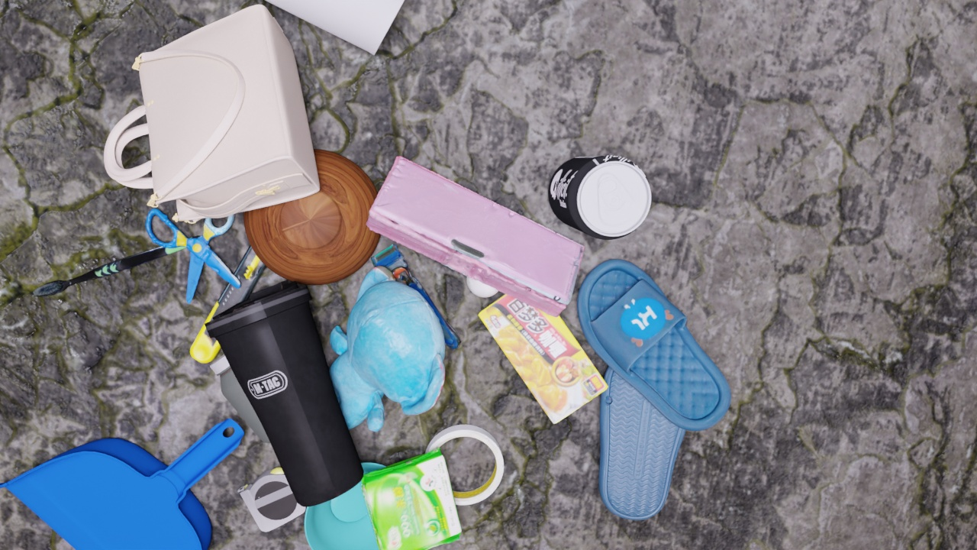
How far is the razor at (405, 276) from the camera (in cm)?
78.9
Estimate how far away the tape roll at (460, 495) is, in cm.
82.4
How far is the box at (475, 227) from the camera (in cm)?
75.1
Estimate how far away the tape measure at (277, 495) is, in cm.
81.5
